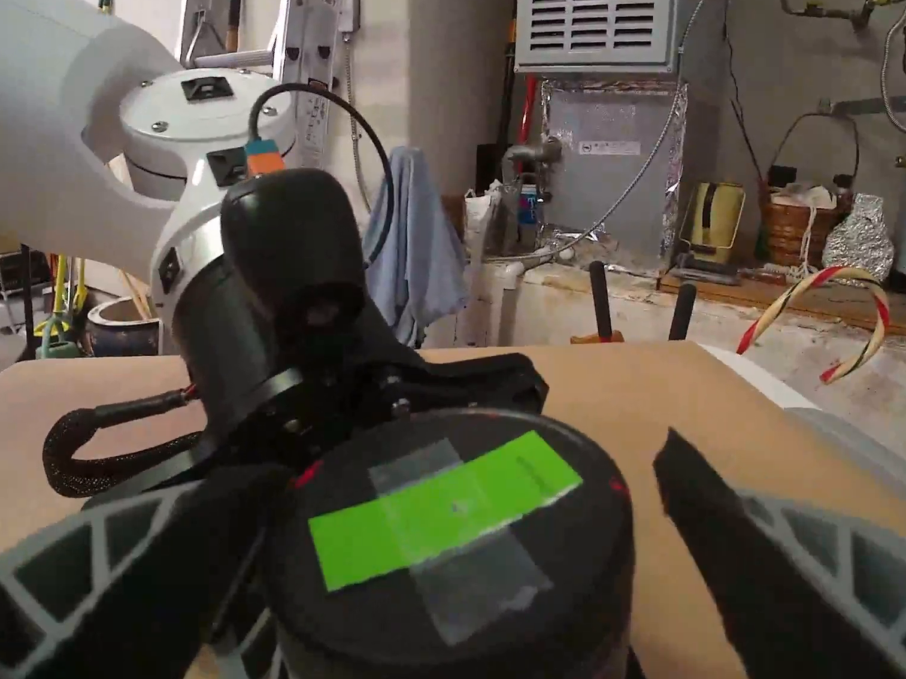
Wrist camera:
Based on the photo, the length of the green strip located at (448, 510) is estimated at 4.6 centimetres.
Of the green strip located at (448, 510) and the black round lid located at (367, 646), the more distant from the viewpoint is the green strip.
The straight-line distance between the green strip located at (448, 510) and the black round lid located at (367, 646) is 2.7 centimetres.
